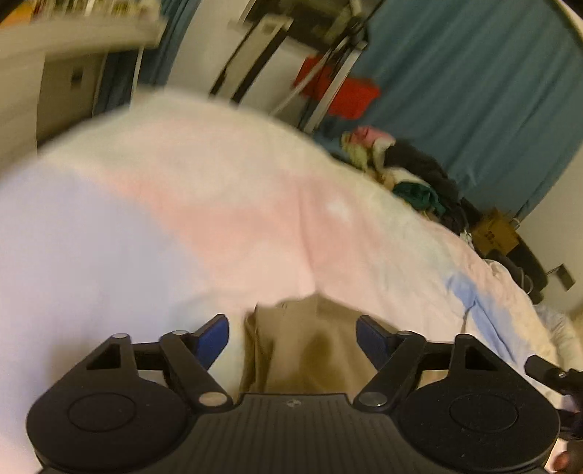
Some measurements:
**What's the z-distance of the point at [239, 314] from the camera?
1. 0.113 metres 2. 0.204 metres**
2

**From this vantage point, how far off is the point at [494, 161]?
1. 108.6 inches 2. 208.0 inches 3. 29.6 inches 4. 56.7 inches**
4

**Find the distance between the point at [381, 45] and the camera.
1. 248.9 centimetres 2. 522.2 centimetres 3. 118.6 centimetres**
3

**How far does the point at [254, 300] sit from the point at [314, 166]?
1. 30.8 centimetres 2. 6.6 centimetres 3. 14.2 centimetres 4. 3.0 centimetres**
1

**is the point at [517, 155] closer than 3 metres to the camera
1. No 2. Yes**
2

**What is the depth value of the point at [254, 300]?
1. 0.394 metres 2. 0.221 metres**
2

